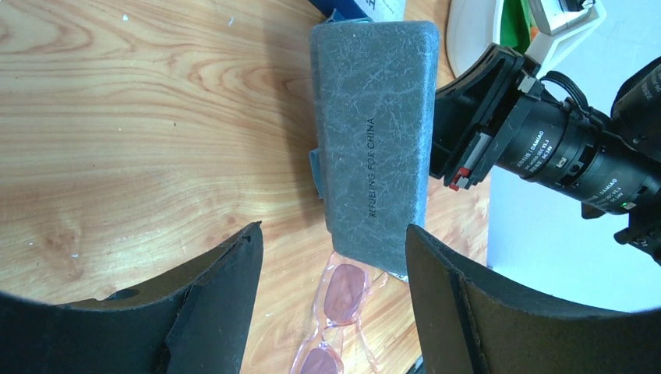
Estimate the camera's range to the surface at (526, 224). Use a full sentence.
From the lens, the surface at (526, 224) is about 78.9 centimeters away.
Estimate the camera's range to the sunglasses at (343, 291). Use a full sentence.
From the lens, the sunglasses at (343, 291) is about 33.9 centimeters away.
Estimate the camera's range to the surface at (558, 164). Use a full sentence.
From the lens, the surface at (558, 164) is about 23.2 centimeters away.
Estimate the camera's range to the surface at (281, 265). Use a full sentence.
From the lens, the surface at (281, 265) is about 26.8 centimeters away.
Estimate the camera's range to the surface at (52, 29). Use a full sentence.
From the lens, the surface at (52, 29) is about 14.6 centimeters away.
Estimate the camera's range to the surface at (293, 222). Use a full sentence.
From the lens, the surface at (293, 222) is about 27.5 centimeters away.
